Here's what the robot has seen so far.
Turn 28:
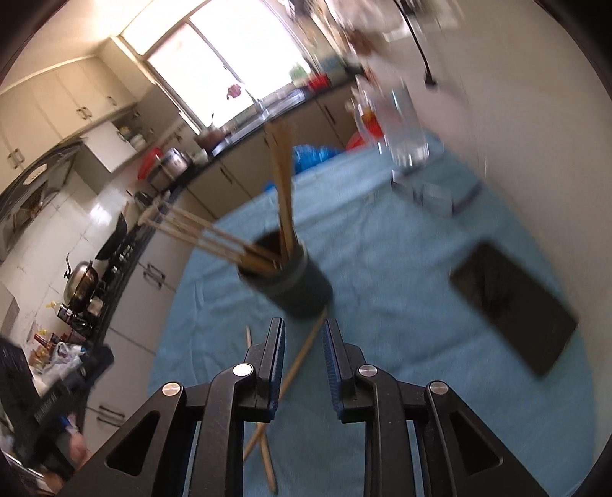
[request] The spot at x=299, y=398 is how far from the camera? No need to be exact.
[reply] 9 inches.
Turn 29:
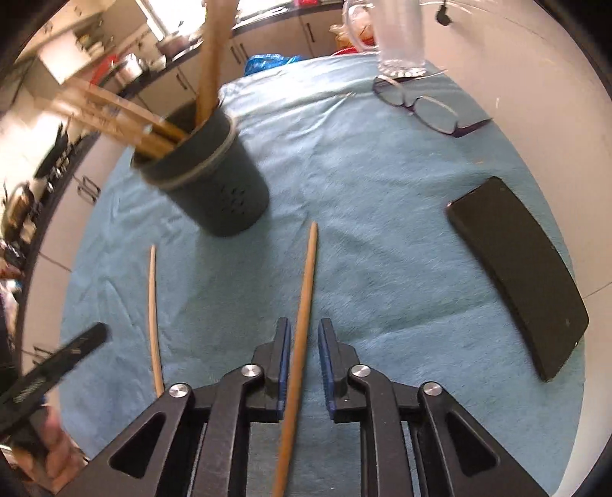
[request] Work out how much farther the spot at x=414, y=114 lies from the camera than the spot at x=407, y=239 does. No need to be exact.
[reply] 2 inches.
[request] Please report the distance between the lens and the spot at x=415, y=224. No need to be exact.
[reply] 6 inches.
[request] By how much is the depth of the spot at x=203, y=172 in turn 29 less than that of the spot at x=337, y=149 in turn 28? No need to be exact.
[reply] 48 inches.
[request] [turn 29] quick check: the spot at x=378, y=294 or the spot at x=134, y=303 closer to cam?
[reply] The spot at x=378, y=294.
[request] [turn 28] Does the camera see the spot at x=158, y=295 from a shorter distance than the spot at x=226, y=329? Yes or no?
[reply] No.
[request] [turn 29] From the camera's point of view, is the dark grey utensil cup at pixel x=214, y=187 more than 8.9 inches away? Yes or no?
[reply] No.
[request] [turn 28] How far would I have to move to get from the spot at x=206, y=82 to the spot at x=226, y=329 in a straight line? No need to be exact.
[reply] 82 inches.
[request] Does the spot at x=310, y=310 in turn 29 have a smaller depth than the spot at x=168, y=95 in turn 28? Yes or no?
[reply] Yes.
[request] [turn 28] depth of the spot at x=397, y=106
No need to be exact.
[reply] 12 inches.
